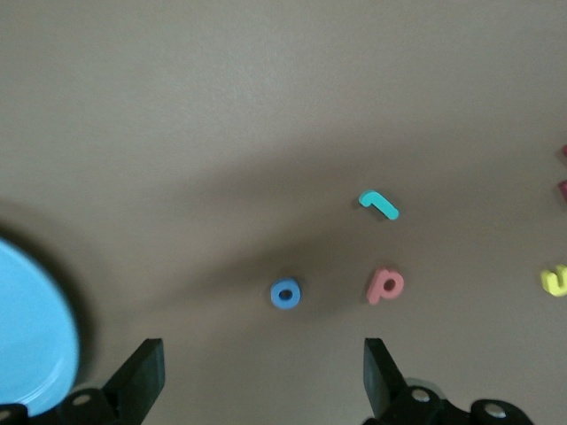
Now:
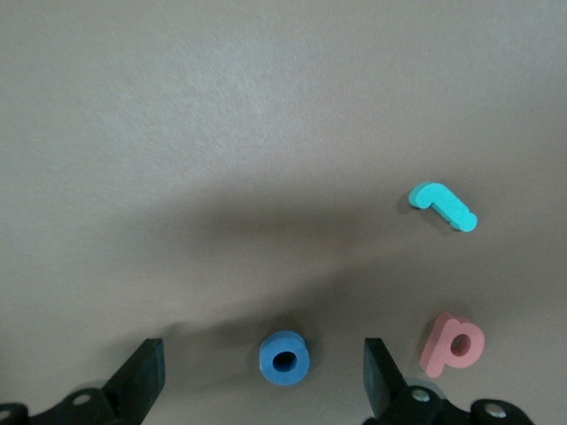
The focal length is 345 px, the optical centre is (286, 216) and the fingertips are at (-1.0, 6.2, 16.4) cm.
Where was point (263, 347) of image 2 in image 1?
[273, 287]
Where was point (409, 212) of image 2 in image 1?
[359, 207]
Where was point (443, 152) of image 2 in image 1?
[379, 172]
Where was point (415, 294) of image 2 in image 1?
[362, 255]
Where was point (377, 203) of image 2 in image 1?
[339, 202]
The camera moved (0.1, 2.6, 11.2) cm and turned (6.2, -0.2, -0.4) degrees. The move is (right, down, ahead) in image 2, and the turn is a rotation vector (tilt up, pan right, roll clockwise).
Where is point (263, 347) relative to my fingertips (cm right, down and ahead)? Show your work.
Match in image 1: (273, 287)
Lens distortion: small
With the camera's turn undone = (273, 287) rotated by (-6.2, 0.2, 0.4) degrees = (273, 327)
Disparity in y = 327 - 347 = -20 px
Pixels from centre = 327 - 216 = 111 px
Depth = (focal length * move down - pixels from centre * move ahead) / disparity = (345 * 2.6 - 111 * 11.2) / (-20) = (897 - 1243.2) / (-20) = -346.2 / (-20) = 17.3 cm
Right of the camera = (x - centre x) * depth / focal length = (263 - 286) * 17.3 / 345 = -1.2 cm
Down from the camera = (y - centre y) * depth / focal length = (347 - 216) * 17.3 / 345 = 6.6 cm
Offset = (right, down, depth) - fingertips = (-1.2, 6.6, 17.3) - (-1.0, 6.2, 16.4) = (-0.2, 0.4, 0.9) cm
Would closing now pinch that exact spot? maybe
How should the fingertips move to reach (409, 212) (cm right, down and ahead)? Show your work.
Match in image 1: (359, 207)
Lens distortion: small
With the camera's turn undone = (359, 207) rotated by (-6.2, 0.2, 0.4) degrees = (360, 245)
Disparity in x = 360 - 409 = -49 px
Pixels from centre = 360 - 286 = 74 px
Depth = (focal length * move right - pixels from centre * move ahead) / disparity = (345 * 0.1 - 74 * 11.2) / (-49) = (34.5 - 828.8) / (-49) = -794.3 / (-49) = 16.2 cm
Right of the camera = (x - centre x) * depth / focal length = (409 - 286) * 16.2 / 345 = 5.8 cm
Down from the camera = (y - centre y) * depth / focal length = (212 - 216) * 16.2 / 345 = -0.2 cm
Offset = (right, down, depth) - fingertips = (5.8, -0.2, 16.2) - (-1.0, 6.2, 16.4) = (6.8, -6.4, -0.2) cm
Would closing now pinch that exact spot? no
